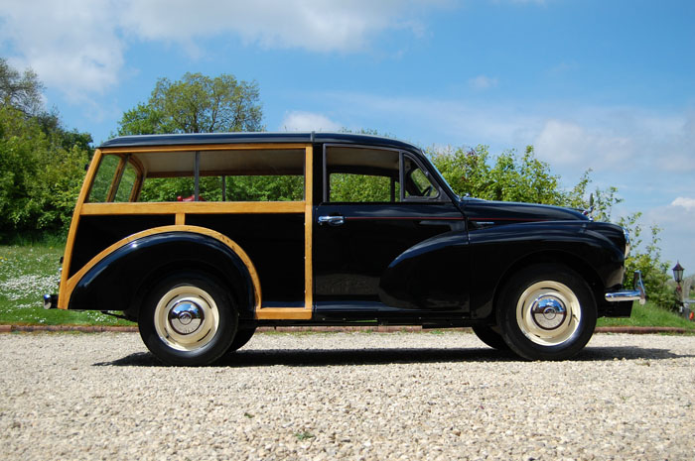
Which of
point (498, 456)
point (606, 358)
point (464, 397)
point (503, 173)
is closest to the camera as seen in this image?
point (498, 456)

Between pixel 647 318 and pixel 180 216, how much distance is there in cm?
1121

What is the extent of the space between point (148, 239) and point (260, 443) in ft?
11.2

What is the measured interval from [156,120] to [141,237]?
43.7m

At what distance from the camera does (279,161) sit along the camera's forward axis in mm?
6730

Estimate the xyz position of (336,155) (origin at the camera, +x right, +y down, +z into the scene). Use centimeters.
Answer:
(-12, -79, 656)

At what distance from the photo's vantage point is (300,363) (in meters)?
6.51

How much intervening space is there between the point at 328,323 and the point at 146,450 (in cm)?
313

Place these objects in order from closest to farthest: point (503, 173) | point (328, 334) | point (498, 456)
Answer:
point (498, 456) → point (328, 334) → point (503, 173)

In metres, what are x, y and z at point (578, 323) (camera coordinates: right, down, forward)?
(2.30, 0.93, 6.25)

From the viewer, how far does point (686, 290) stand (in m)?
41.2

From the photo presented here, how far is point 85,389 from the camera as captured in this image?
498cm

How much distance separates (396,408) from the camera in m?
4.11

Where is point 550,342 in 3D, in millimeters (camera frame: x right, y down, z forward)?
(2028, 1121, 6266)

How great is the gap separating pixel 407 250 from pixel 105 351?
4426mm

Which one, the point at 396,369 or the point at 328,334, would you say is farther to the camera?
the point at 328,334

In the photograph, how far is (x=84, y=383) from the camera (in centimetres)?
526

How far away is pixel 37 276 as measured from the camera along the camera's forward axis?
1773 cm

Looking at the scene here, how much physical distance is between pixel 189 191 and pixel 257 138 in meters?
0.94

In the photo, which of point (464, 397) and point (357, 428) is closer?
point (357, 428)

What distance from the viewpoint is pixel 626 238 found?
659cm

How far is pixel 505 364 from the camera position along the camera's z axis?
19.5ft

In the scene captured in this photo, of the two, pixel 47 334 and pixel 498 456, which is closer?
pixel 498 456
